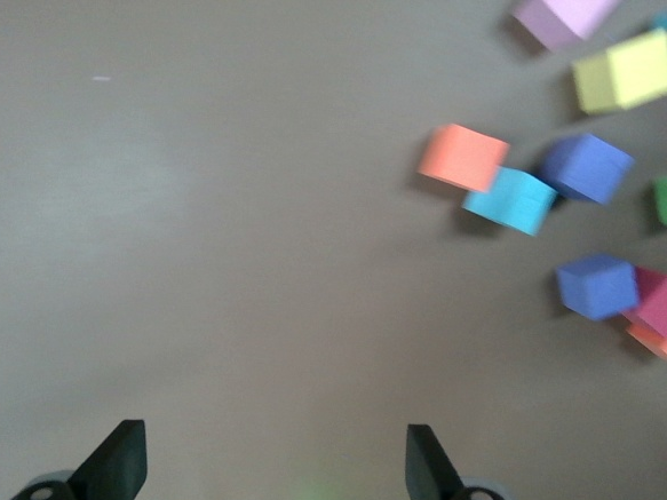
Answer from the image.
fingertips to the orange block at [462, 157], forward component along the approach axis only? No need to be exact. 35cm
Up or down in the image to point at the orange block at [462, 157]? up
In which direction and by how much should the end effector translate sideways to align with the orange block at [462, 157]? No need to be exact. 19cm to the right
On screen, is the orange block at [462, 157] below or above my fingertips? above
